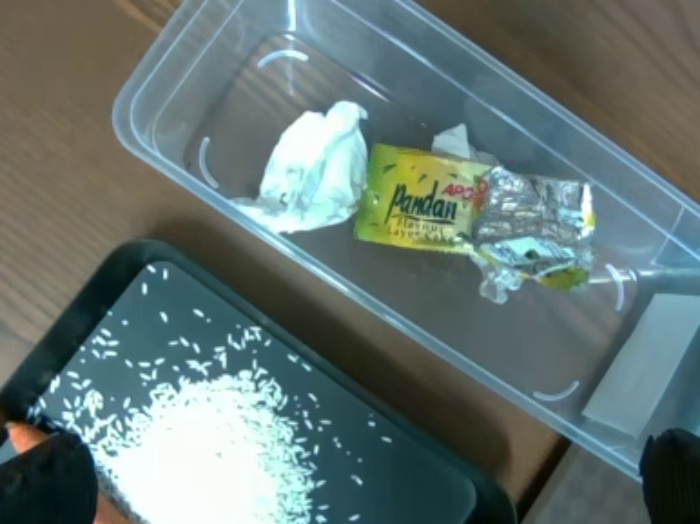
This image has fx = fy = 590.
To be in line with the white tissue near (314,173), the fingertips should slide 3 centimetres left.
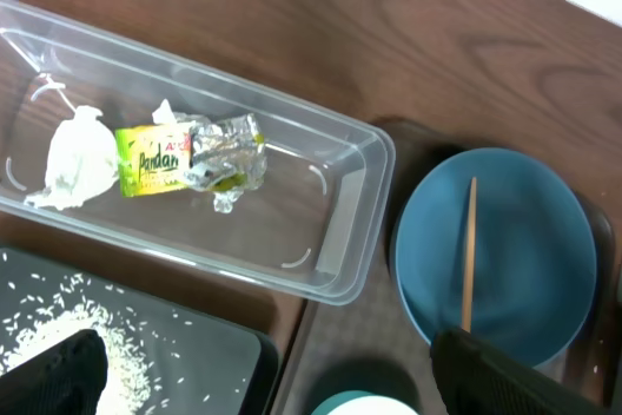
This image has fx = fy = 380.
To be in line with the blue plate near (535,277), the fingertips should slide 27 centimetres right.
